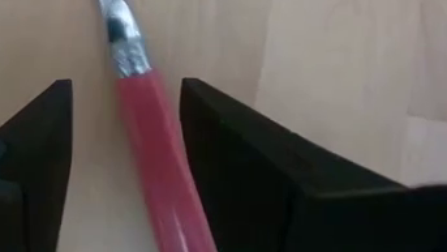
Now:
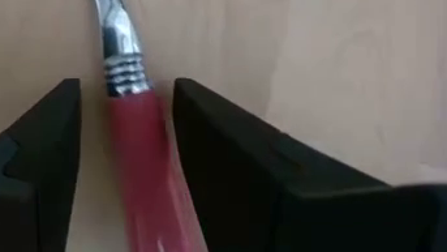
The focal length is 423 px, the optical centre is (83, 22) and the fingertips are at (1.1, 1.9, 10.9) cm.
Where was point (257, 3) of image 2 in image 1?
out of view
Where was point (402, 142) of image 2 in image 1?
[386, 99]
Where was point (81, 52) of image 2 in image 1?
[88, 42]
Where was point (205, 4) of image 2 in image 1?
out of view
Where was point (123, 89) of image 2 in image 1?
[128, 70]
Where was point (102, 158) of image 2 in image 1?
[113, 133]
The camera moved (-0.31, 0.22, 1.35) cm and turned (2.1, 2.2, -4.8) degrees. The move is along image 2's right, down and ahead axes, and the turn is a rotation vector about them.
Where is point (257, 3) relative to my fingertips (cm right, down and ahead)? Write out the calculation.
Match in image 1: out of view, so can't triangulate
Depth ~ 11.2 cm
Right of the camera = (x - centre x) * depth / focal length = (257 - 83) * 11.2 / 423 = 4.6 cm
Down from the camera = (y - centre y) * depth / focal length = (3 - 22) * 11.2 / 423 = -0.5 cm
From the fingertips = (right, down, depth) - fingertips = (4.6, -0.5, 11.2) - (1.1, 1.9, 10.9) = (3.5, -2.4, 0.3) cm
If I closed now, would that point be between the fingertips? no
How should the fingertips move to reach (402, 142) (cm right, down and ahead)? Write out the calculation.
Match in image 1: (386, 99)
Lens distortion: small
Without the rotation = (386, 99) rotated by (-2.1, -2.2, 4.8) degrees = (357, 137)
Disparity in x = 357 - 402 = -45 px
Pixels from centre = 357 - 83 = 274 px
Depth = (focal length * move right - pixels from centre * move ahead) / disparity = (423 * (-0.31) - 274 * 1.35) / (-45) = (-131.13 - 369.9) / (-45) = -501.03 / (-45) = 11.1 cm
Right of the camera = (x - centre x) * depth / focal length = (402 - 83) * 11.1 / 423 = 8.4 cm
Down from the camera = (y - centre y) * depth / focal length = (142 - 22) * 11.1 / 423 = 3.1 cm
From the fingertips = (right, down, depth) - fingertips = (8.4, 3.1, 11.1) - (1.1, 1.9, 10.9) = (7.3, 1.2, 0.2) cm
If I closed now, would that point be between the fingertips? no
